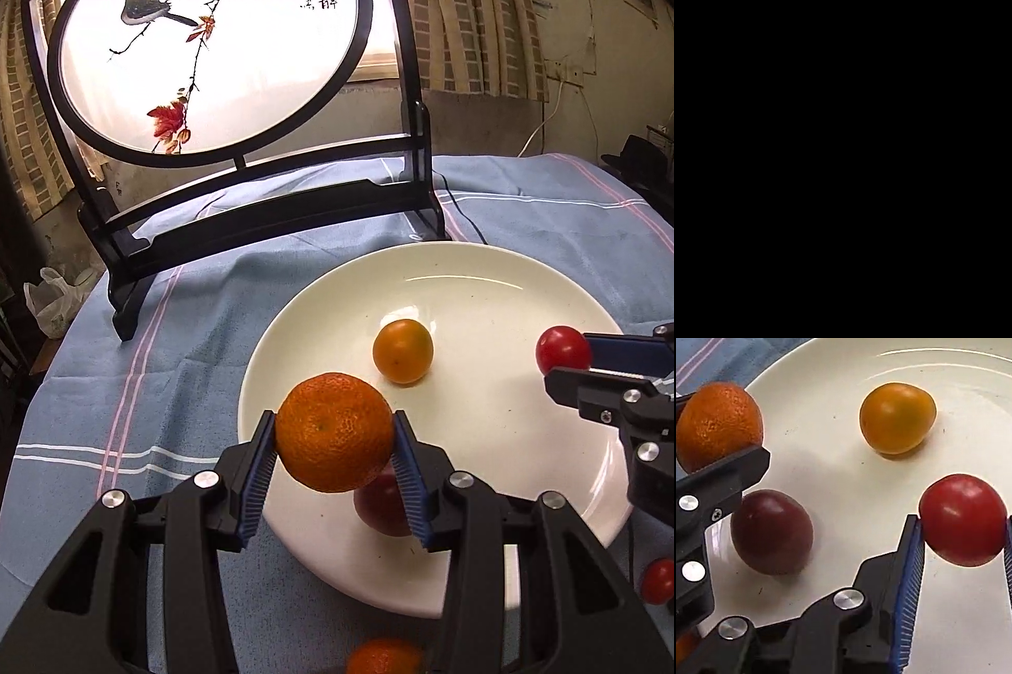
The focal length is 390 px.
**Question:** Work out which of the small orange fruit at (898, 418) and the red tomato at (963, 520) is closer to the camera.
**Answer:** The red tomato

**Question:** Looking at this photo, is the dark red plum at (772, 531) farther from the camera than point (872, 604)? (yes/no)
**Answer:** Yes

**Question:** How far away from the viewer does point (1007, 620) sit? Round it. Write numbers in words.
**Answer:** Six inches

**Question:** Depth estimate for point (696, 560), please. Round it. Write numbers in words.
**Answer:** Five inches

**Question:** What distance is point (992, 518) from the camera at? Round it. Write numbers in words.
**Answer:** Four inches

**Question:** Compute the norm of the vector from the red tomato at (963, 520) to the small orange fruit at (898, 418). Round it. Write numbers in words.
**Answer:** Four inches

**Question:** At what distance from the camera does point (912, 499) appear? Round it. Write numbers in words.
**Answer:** Eight inches

